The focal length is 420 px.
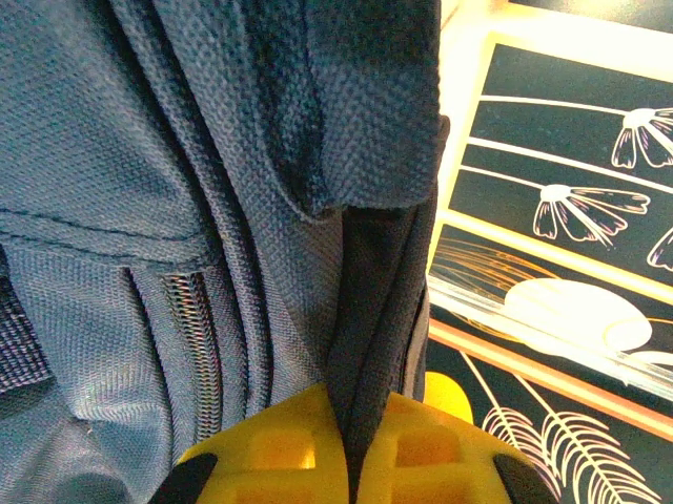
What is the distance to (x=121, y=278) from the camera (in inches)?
3.75

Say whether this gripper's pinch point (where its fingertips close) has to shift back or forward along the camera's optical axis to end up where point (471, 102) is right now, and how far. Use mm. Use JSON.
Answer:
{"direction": "forward", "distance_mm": 421}

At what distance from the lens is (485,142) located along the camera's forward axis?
55.6 cm

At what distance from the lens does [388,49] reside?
0.199ft

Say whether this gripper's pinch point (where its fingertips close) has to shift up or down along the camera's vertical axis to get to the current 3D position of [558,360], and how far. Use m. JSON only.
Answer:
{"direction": "down", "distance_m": 0.188}

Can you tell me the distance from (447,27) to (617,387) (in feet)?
2.56

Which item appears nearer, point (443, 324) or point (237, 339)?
point (237, 339)

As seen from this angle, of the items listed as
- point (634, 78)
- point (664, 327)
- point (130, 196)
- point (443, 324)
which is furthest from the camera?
point (443, 324)

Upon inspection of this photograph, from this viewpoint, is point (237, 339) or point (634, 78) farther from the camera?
point (634, 78)

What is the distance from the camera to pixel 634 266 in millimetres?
615

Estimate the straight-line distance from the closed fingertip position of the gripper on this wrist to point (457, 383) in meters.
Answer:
0.83

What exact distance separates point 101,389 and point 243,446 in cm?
7.5

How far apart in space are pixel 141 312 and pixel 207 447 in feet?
0.16

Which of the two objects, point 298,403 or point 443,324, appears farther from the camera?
point 443,324

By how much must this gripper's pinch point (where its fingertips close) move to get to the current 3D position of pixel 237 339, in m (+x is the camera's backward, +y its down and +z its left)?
(-0.010, -0.013, 0.026)

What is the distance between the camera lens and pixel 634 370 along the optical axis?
0.82 metres

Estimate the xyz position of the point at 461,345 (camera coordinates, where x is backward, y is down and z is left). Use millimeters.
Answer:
(-891, 197, -272)

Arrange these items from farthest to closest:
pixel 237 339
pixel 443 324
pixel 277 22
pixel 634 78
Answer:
pixel 443 324 > pixel 634 78 > pixel 237 339 > pixel 277 22

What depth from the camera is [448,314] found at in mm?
924

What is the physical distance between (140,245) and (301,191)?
39 mm

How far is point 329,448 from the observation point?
65 millimetres

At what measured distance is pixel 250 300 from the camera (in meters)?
0.09

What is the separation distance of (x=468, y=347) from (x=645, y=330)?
314 millimetres

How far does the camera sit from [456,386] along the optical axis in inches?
33.52

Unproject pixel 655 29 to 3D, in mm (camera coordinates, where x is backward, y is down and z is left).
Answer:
(-369, -201, -287)

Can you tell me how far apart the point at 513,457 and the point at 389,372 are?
24mm

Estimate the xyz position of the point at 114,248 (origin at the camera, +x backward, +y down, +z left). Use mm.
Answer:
(-90, -1, 48)
